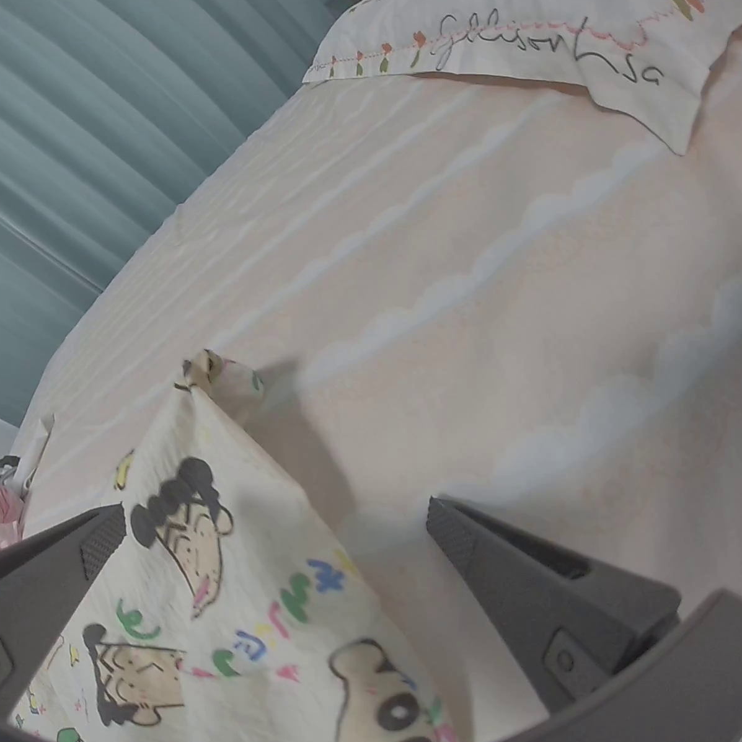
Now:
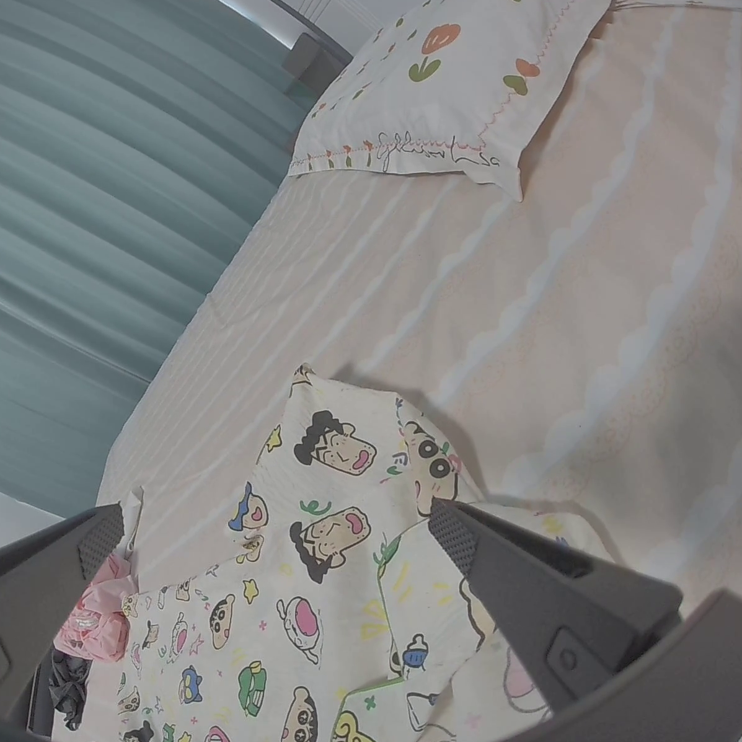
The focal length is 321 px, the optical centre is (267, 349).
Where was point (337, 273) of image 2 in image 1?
[332, 191]
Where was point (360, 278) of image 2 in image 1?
[367, 203]
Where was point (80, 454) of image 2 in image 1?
[23, 358]
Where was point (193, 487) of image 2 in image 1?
[87, 442]
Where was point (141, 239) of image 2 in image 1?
[120, 130]
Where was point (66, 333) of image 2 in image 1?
[22, 224]
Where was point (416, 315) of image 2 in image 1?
[467, 287]
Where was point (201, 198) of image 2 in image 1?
[199, 96]
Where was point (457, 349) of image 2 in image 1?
[555, 394]
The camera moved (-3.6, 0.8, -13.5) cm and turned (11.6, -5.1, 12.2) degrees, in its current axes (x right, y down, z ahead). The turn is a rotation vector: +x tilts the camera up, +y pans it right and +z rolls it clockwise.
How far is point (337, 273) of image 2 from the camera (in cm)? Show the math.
In image 1: (332, 191)
Lens distortion: too large to triangulate
Depth: about 39.5 cm
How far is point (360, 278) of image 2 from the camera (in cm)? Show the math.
In image 1: (367, 203)
Lens distortion: too large to triangulate
Depth: about 34.4 cm
